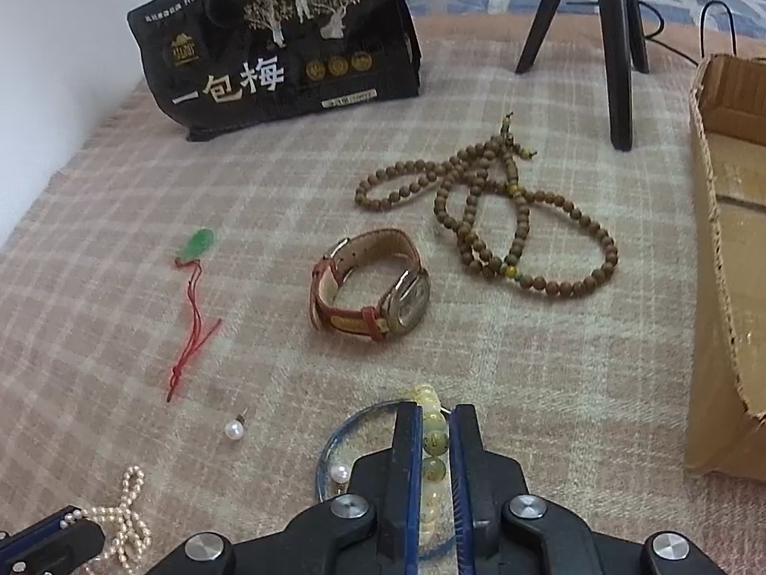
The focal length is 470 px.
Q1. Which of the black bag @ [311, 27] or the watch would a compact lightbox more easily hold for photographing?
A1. The watch.

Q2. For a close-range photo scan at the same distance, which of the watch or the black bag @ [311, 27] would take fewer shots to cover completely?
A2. The watch.

